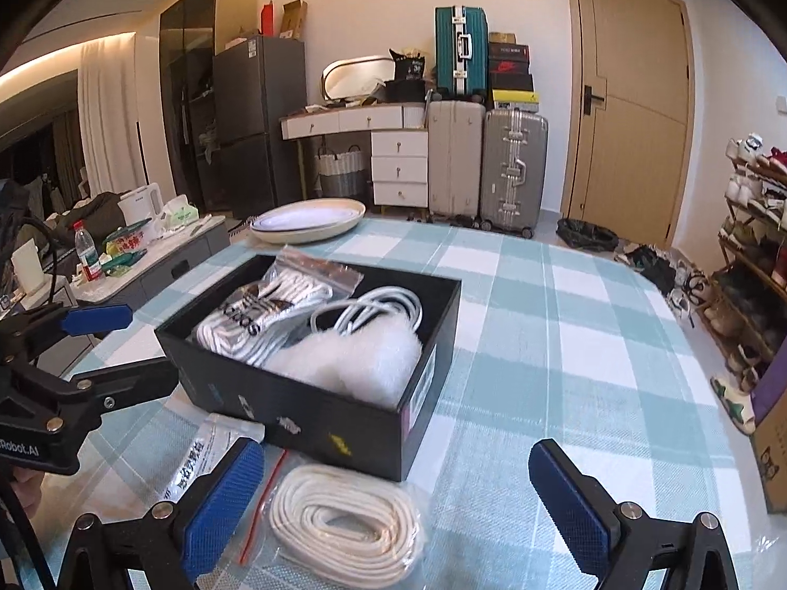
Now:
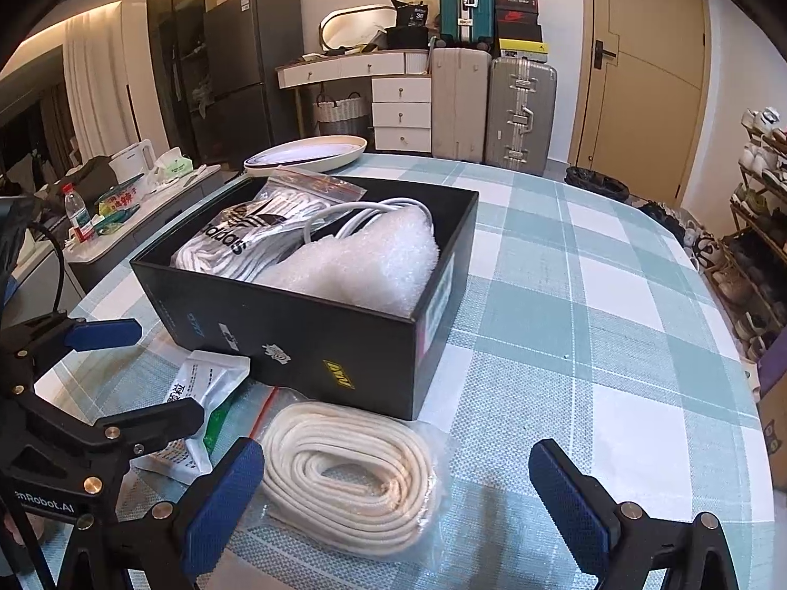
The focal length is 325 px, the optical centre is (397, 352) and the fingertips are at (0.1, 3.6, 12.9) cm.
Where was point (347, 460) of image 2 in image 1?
[347, 512]
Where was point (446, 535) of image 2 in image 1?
[429, 573]
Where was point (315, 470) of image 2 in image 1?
[321, 520]
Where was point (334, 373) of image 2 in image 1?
[337, 443]
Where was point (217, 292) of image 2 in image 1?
[236, 371]
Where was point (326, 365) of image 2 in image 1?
[330, 437]
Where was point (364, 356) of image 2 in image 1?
[360, 433]
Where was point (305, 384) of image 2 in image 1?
[311, 449]
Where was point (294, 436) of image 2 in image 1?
[303, 492]
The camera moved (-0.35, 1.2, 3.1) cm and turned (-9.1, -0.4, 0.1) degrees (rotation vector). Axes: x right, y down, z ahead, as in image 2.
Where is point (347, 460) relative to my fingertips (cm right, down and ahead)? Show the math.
In image 1: (347, 512)
Lens distortion: too large to triangulate
Depth by eye ≈ 12.4 cm
Right of the camera ≈ -2.0 cm
Down from the camera ≈ 4.3 cm
Offset = (right, down, depth) - fingertips = (-2.0, 4.3, 12.4) - (0.1, 3.6, 12.9) = (-2.1, 0.7, -0.5) cm
Between the fingers? maybe
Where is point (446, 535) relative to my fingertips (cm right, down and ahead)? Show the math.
In image 1: (429, 573)
Lens distortion: too large to triangulate
Depth by eye ≈ 12.0 cm
Right of the camera ≈ 2.1 cm
Down from the camera ≈ 7.7 cm
Offset = (right, down, depth) - fingertips = (2.1, 7.7, 12.0) - (0.1, 3.6, 12.9) = (2.0, 4.1, -0.9) cm
Between the fingers? no
